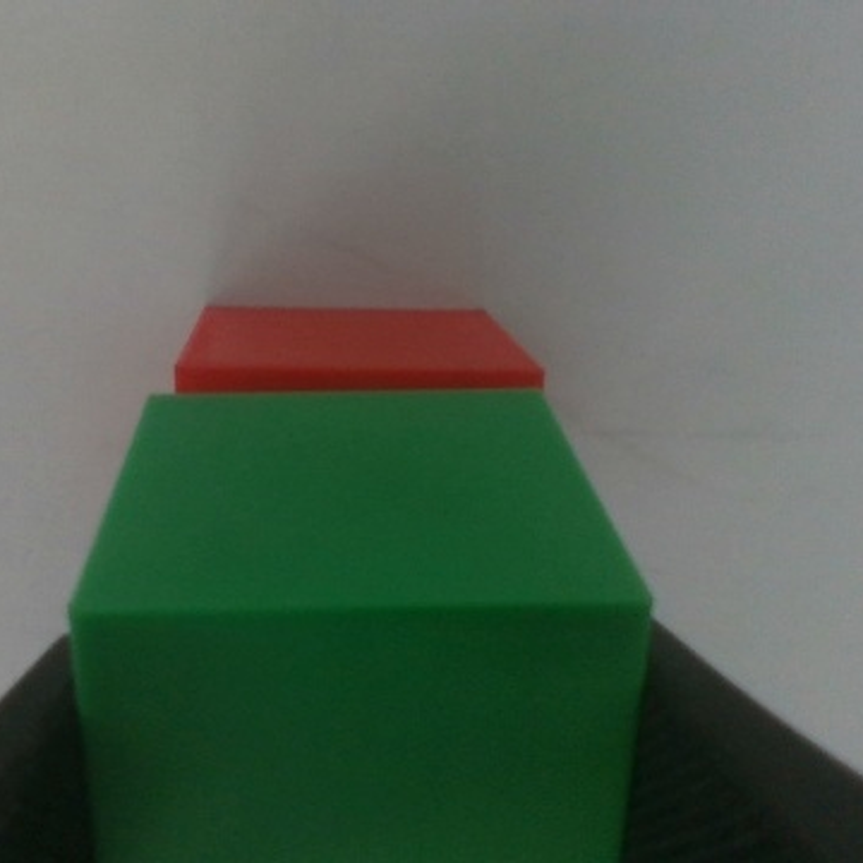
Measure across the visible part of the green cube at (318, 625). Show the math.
Physical span ≈ 5.1 cm
Edges: (70, 625), (650, 625)
Apparent span = 650 - 70 = 580 px
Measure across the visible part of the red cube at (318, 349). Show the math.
Physical span ≈ 5.3 cm
Edges: (183, 349), (526, 349)
Apparent span = 526 - 183 = 343 px
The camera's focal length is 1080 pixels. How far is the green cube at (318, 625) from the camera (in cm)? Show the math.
Distance = focal length × physical span / apparent span = 1080 × 5.1 / 580 = 9.5 cm
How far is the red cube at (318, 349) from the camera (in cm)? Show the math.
Distance = focal length × physical span / apparent span = 1080 × 5.3 / 343 = 16.7 cm
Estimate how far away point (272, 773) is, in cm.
9.8
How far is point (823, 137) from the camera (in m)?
0.190
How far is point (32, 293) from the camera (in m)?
0.188
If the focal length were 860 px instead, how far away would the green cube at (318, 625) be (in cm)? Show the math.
Distance = focal length × physical span / apparent span = 860 × 5.1 / 580 = 7.6 cm
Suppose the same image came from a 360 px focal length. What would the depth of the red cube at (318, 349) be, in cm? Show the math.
Distance = focal length × physical span / apparent span = 360 × 5.3 / 343 = 5.6 cm
